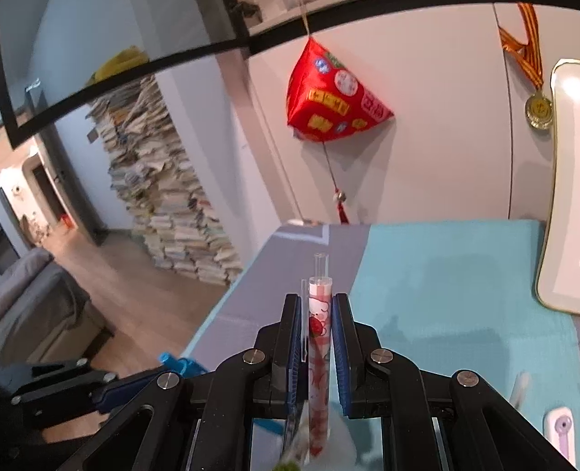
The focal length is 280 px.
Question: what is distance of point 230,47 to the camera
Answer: 487 millimeters

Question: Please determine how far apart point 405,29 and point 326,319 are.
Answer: 491 millimeters

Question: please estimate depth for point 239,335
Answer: 316 millimeters

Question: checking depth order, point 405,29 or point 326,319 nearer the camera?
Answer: point 326,319

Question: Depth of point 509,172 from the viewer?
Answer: 414 millimeters

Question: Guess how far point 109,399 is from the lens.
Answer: 95 millimeters

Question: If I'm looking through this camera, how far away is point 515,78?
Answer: 308 millimeters

